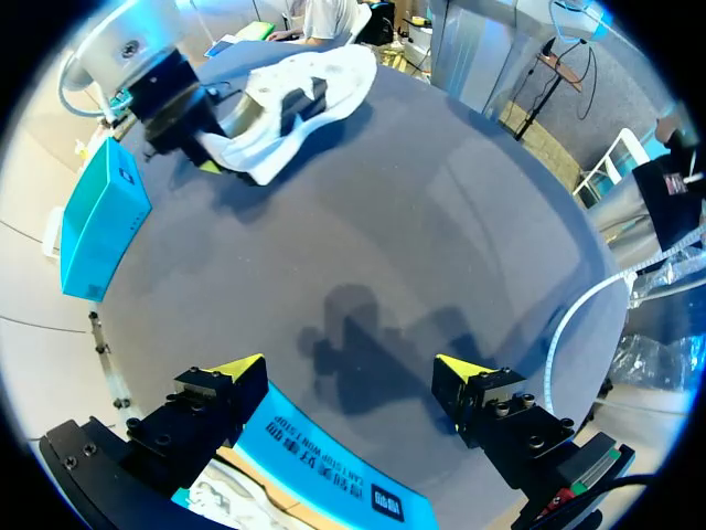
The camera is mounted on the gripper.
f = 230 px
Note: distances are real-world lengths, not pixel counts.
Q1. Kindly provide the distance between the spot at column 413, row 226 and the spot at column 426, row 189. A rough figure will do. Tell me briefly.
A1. Close to 3 inches.

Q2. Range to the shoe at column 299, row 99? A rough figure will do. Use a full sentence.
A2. The camera is 9 inches from the shoe at column 299, row 99.

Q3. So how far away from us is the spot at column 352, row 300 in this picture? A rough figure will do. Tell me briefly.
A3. Maybe 12 inches.

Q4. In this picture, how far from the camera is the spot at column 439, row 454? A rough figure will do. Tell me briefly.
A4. Looks like 10 inches.

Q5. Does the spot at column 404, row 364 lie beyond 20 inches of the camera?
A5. No

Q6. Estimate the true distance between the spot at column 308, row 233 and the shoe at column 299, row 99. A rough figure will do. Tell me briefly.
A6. Approximately 7 inches.

